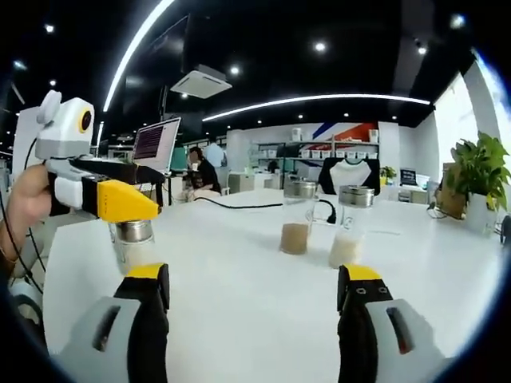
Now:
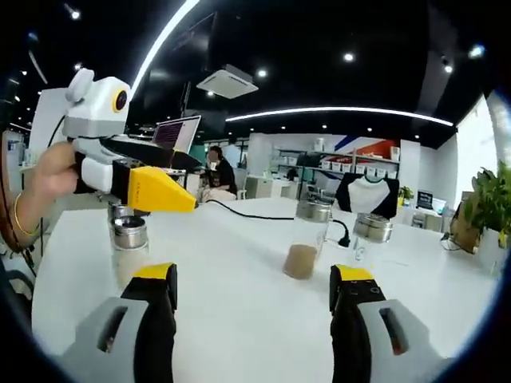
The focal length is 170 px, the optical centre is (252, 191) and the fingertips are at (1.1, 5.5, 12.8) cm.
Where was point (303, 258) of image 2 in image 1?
[296, 236]
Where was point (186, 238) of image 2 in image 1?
[181, 233]
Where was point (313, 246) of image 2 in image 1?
[303, 223]
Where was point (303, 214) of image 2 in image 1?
[290, 192]
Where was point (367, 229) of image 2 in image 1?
[352, 197]
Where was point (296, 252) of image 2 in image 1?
[289, 231]
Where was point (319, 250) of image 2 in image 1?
[310, 227]
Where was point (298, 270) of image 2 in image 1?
[293, 247]
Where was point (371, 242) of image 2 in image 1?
[357, 208]
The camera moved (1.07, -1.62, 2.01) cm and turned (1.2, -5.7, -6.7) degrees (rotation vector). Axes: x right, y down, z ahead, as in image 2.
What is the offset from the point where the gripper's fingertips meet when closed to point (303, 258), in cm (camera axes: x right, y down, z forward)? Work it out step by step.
In image 1: (296, 236)
Lens distortion: too large to triangulate
Estimated depth ≈ 23.2 cm
Right of the camera ≈ 7.6 cm
Down from the camera ≈ 10.0 cm
From the fingertips = (right, down, depth) - fingertips = (7.6, 10.0, 23.2) - (1.1, 5.5, 12.8) = (6.5, 4.5, 10.4) cm
Between the fingers? no
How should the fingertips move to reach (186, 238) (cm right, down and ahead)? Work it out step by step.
In image 1: (181, 233)
Lens distortion: too large to triangulate
Estimated depth ≈ 33.3 cm
Right of the camera ≈ -14.1 cm
Down from the camera ≈ 10.0 cm
From the fingertips = (right, down, depth) - fingertips = (-14.1, 10.0, 33.3) - (1.1, 5.5, 12.8) = (-15.2, 4.5, 20.5) cm
Between the fingers? no
